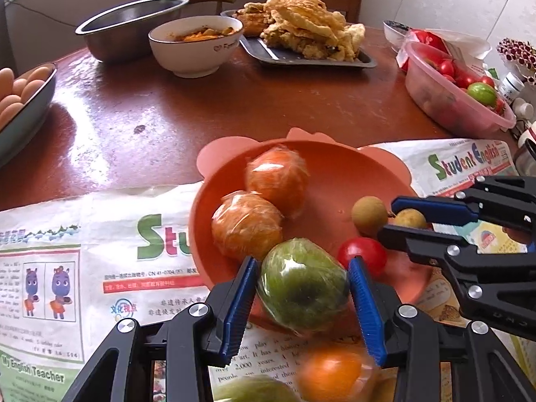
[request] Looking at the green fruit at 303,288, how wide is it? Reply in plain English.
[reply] My estimate is 39 mm.
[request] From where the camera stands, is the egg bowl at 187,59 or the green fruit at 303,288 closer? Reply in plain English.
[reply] The green fruit sits closer.
